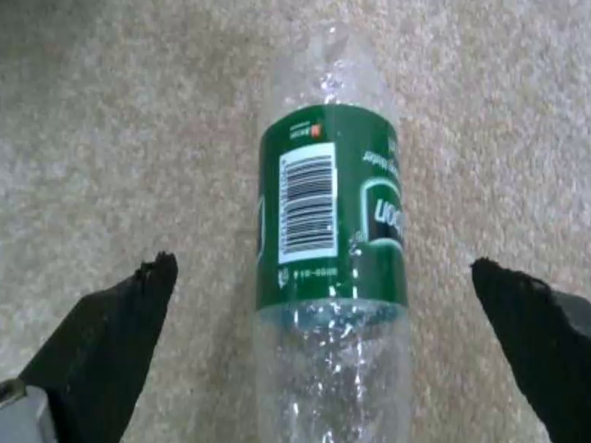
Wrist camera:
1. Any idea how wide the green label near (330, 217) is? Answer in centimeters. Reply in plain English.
The width across the green label near (330, 217) works out to 5.7 cm.
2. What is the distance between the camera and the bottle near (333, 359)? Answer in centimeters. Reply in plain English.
The bottle near (333, 359) has a depth from the camera of 12.9 cm.
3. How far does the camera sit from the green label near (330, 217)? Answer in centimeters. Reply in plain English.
The depth of the green label near (330, 217) is 12.9 cm.
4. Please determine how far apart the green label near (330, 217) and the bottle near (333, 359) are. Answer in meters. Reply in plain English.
In the real scene, the green label near (330, 217) and the bottle near (333, 359) are separated by 0.037 m, point to point.
